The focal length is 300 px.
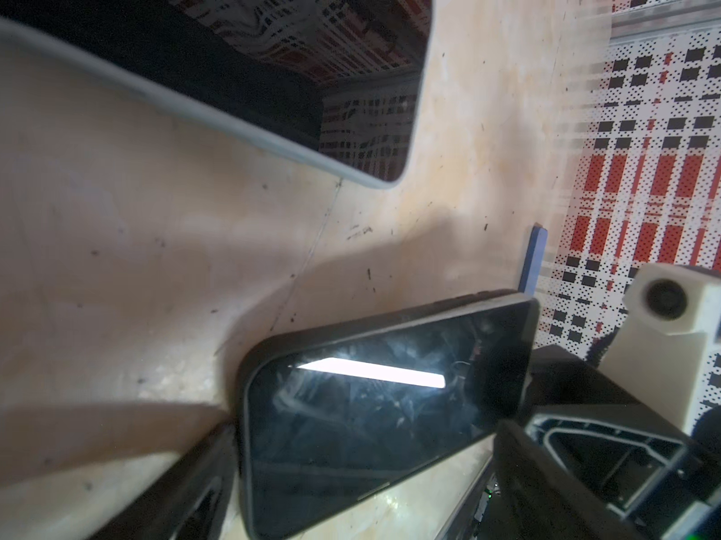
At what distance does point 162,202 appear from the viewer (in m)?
0.070

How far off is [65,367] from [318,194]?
2.95 inches

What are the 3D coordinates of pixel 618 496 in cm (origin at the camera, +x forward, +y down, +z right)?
(15.4, 10.8, 13.1)

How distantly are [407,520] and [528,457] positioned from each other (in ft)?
0.730

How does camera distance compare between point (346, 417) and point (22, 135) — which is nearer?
point (22, 135)

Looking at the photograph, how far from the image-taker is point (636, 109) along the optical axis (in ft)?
1.860

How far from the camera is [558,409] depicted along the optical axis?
0.147 m

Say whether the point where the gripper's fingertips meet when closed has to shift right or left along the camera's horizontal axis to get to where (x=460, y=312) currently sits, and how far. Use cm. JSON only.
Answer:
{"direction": "right", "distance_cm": 4.3}

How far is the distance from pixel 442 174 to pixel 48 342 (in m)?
0.162

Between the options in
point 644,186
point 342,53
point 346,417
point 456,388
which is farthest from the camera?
point 644,186

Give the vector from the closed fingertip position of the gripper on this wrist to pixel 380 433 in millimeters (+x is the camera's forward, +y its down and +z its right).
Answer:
(30, 12, 8)

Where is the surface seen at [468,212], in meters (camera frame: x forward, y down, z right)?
(0.206, -0.037, 0.074)

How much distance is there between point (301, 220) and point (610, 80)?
78.6 centimetres

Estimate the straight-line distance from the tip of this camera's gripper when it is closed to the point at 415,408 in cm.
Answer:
4.4

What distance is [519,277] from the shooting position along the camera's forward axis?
14.78 inches

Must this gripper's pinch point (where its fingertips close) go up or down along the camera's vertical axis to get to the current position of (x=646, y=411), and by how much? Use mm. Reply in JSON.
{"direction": "down", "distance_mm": 20}

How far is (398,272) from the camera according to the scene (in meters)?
0.153

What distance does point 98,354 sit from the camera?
0.068 meters

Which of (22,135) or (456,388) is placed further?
(456,388)

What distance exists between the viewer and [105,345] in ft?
0.225

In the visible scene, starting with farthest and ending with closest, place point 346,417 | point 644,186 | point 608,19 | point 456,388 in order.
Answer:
point 644,186
point 608,19
point 456,388
point 346,417

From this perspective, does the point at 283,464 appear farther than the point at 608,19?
No

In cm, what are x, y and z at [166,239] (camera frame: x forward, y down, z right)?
(7.2, -0.7, -4.6)

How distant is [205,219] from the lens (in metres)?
0.078

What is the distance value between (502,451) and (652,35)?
31.98 inches

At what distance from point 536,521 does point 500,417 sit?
95 mm

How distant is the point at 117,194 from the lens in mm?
64
